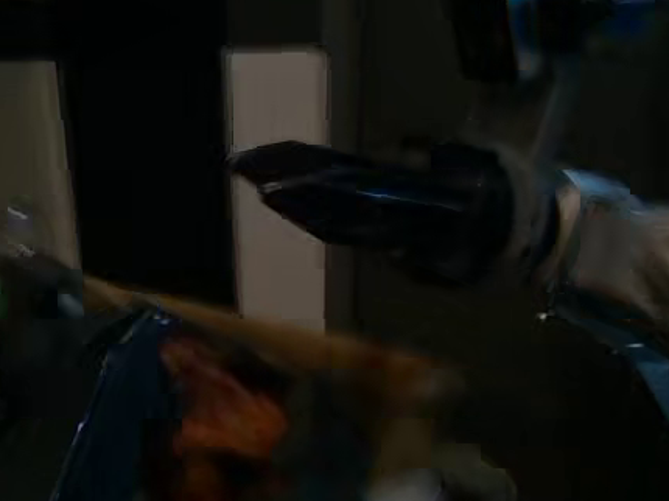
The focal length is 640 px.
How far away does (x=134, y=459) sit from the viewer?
85 millimetres

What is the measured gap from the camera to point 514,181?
0.270m

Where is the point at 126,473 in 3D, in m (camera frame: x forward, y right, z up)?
(0.081, -0.027, -0.029)

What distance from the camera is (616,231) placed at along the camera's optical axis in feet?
0.960

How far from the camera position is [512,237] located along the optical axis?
0.272 m

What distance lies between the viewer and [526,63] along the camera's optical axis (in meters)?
0.275

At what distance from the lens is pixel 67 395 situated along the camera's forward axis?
7.6cm

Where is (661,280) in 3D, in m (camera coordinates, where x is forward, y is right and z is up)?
(0.287, 0.144, -0.013)

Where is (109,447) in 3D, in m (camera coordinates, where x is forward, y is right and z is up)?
(0.078, -0.028, -0.025)

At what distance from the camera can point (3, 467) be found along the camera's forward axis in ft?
0.222

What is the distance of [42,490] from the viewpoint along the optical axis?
0.065m

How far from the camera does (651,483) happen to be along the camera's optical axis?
0.252ft

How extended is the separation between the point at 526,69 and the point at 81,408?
25.2 centimetres
